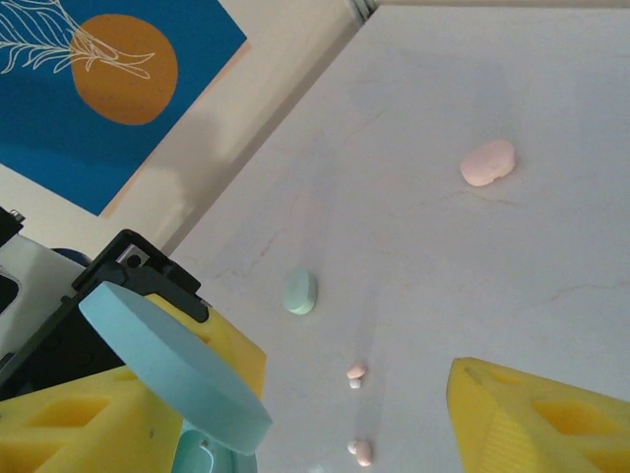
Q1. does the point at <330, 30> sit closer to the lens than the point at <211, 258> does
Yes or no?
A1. no

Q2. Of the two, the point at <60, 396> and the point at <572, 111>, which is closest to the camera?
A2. Should be the point at <60, 396>.

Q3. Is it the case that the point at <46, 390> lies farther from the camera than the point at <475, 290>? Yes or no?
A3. no

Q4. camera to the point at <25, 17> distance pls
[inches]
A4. The camera is 20.2 inches from the point at <25, 17>.

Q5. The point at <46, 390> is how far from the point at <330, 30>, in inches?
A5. Somewhere around 33.5 inches.

